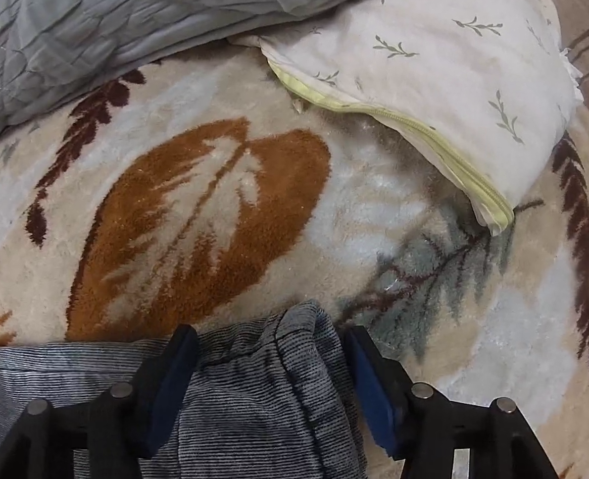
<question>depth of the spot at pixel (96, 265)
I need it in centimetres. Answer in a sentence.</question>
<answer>From the lens, the spot at pixel (96, 265) is about 11.5 cm away.</answer>
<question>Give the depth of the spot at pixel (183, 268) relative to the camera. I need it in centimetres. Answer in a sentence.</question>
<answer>The spot at pixel (183, 268) is at a depth of 11.3 cm.</answer>
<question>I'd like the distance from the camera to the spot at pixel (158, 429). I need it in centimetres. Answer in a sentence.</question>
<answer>Looking through the camera, the spot at pixel (158, 429) is about 6.3 cm away.</answer>
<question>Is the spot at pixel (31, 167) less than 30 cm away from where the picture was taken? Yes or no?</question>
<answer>Yes.</answer>
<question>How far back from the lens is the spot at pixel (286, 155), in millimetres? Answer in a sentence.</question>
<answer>The distance between the lens and the spot at pixel (286, 155) is 131 mm.</answer>
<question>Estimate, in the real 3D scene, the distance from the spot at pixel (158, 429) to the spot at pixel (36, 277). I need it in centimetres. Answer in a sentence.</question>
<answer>Taking depth into account, the spot at pixel (158, 429) and the spot at pixel (36, 277) are 11.1 cm apart.</answer>
